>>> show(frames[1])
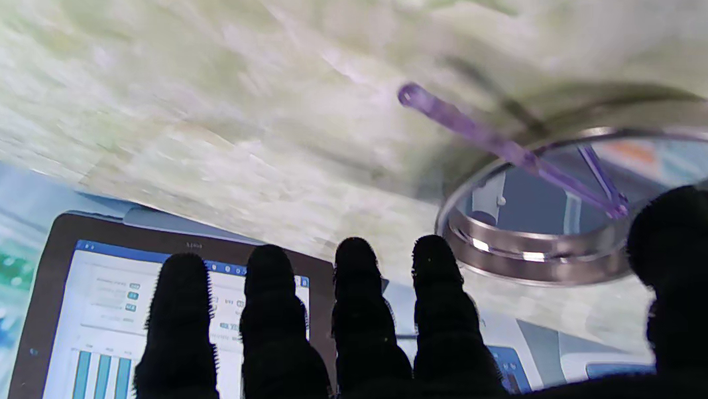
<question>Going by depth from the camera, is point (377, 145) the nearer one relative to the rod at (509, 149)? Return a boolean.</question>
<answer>False</answer>
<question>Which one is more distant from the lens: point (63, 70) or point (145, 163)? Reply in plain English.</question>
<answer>Of point (63, 70) and point (145, 163), the more distant from the viewpoint is point (145, 163).</answer>
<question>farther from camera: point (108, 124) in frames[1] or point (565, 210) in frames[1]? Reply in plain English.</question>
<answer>Of point (108, 124) in frames[1] and point (565, 210) in frames[1], the camera is farther from point (108, 124) in frames[1].</answer>
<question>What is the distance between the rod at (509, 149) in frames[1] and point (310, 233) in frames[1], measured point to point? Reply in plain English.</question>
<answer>Straight-line distance, the rod at (509, 149) in frames[1] to point (310, 233) in frames[1]: 10.1 inches.</answer>
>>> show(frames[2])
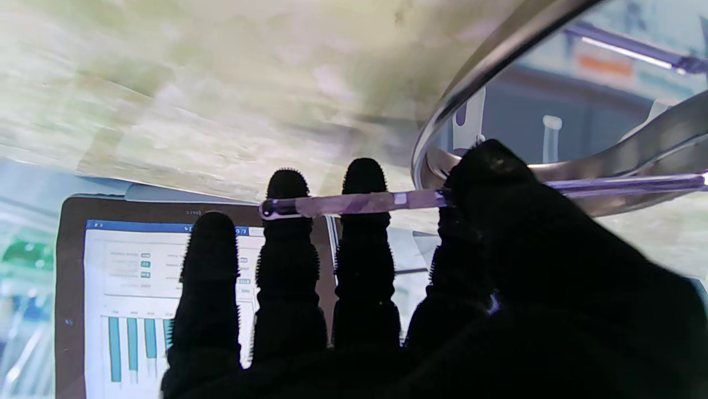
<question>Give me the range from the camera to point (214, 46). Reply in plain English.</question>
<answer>From the viewpoint of this photo, point (214, 46) is 4.5 inches away.</answer>
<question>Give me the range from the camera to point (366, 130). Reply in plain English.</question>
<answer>The range from the camera to point (366, 130) is 6.3 inches.</answer>
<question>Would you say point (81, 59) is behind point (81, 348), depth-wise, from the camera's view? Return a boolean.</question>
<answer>False</answer>
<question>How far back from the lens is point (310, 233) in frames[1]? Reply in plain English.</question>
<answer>The distance from the camera to point (310, 233) in frames[1] is 14.6 inches.</answer>
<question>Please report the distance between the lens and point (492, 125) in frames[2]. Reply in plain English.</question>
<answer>The distance from the camera to point (492, 125) in frames[2] is 5.4 inches.</answer>
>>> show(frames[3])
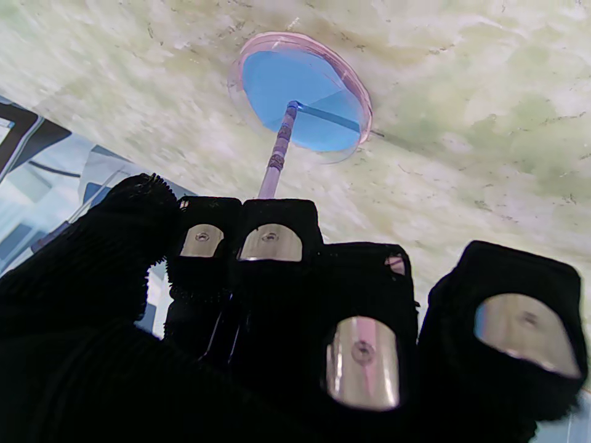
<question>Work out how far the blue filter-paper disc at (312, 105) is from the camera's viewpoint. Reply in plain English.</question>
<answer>Measured from the camera, the blue filter-paper disc at (312, 105) is 7.9 inches away.</answer>
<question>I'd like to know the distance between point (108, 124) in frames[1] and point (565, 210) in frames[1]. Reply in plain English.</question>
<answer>Measured in 3D, the distance from point (108, 124) in frames[1] to point (565, 210) in frames[1] is 11.9 inches.</answer>
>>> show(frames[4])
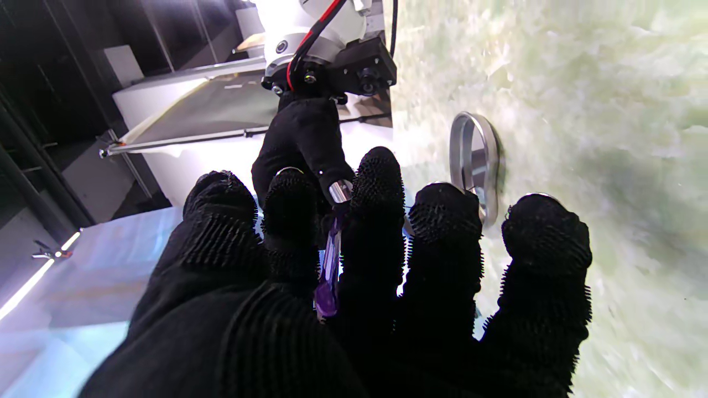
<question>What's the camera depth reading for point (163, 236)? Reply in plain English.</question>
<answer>In this image, the depth of point (163, 236) is roughly 41.3 inches.</answer>
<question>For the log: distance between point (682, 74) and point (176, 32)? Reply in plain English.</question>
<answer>The distance separating point (682, 74) and point (176, 32) is roughly 195.6 inches.</answer>
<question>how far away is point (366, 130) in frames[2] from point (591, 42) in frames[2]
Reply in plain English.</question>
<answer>Point (366, 130) in frames[2] lies at a distance from point (591, 42) in frames[2] of about 3.8 inches.</answer>
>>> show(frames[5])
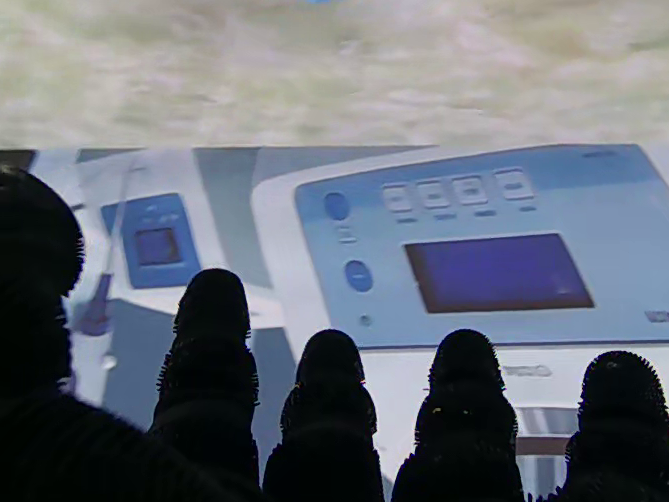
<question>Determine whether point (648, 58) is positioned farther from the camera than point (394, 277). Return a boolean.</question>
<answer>False</answer>
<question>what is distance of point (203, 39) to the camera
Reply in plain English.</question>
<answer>The scene depth at point (203, 39) is 11.2 inches.</answer>
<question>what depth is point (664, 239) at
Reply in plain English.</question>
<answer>The estimated depth of point (664, 239) from the camera is 17.5 inches.</answer>
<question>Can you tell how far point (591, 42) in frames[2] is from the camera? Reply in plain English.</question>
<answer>The distance from the camera to point (591, 42) in frames[2] is 3.5 inches.</answer>
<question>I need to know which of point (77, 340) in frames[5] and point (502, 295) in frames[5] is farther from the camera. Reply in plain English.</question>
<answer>Ranking point (77, 340) in frames[5] and point (502, 295) in frames[5] by depth, the farther comes out as point (77, 340) in frames[5].</answer>
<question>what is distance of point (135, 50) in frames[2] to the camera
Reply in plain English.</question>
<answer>Point (135, 50) in frames[2] sits 4.8 inches from the camera.</answer>
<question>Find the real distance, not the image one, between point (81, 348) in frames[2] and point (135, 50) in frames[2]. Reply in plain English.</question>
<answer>Point (81, 348) in frames[2] and point (135, 50) in frames[2] sit about 17.0 inches from each other.</answer>
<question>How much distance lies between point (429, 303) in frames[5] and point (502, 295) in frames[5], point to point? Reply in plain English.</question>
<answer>The distance from point (429, 303) in frames[5] to point (502, 295) in frames[5] is 2.4 inches.</answer>
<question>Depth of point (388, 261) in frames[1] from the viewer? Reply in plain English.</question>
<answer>The camera's distance to point (388, 261) in frames[1] comes out to 15.2 inches.</answer>
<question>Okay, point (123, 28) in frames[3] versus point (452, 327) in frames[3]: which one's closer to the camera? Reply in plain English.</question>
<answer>Of point (123, 28) in frames[3] and point (452, 327) in frames[3], the lower depth value goes to point (452, 327) in frames[3].</answer>
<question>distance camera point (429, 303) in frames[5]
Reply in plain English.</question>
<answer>Measured from the camera, point (429, 303) in frames[5] is 18.8 inches away.</answer>
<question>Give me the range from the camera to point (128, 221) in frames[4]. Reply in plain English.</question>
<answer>Point (128, 221) in frames[4] is at a depth of 45.0 inches.</answer>
